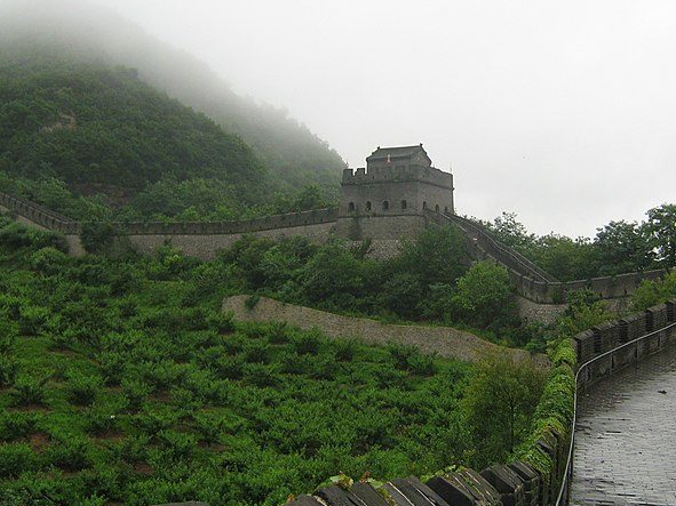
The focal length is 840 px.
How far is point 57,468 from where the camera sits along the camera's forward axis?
20259 mm

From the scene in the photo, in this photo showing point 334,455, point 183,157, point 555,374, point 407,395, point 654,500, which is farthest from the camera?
point 183,157

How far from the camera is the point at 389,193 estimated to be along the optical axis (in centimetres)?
4815

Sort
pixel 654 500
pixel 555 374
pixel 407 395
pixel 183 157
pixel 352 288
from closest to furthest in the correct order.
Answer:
pixel 654 500 < pixel 555 374 < pixel 407 395 < pixel 352 288 < pixel 183 157

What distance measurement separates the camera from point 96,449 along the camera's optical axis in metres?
22.0

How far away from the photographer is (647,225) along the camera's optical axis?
38.0 meters

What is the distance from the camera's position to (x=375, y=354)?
34.4 m

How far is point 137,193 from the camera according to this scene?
69.5 meters

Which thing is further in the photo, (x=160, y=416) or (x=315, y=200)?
(x=315, y=200)

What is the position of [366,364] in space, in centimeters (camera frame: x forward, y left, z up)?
(3306, -112, -439)

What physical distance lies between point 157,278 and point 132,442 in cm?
2495

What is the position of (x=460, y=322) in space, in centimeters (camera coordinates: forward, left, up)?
(3596, -524, -299)

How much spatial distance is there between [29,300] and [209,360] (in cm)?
1074

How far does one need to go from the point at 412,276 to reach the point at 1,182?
35.9 metres

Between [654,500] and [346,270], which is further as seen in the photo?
[346,270]

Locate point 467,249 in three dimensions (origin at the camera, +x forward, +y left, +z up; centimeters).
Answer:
(4219, -651, 17)

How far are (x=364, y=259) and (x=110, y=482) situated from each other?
26.3 m

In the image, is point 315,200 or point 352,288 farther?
point 315,200

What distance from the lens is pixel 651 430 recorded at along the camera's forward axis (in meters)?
14.7

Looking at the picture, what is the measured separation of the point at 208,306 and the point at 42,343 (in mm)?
10483

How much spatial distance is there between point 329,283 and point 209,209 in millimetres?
25673

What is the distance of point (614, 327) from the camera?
21.1 m

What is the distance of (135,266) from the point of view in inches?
1872
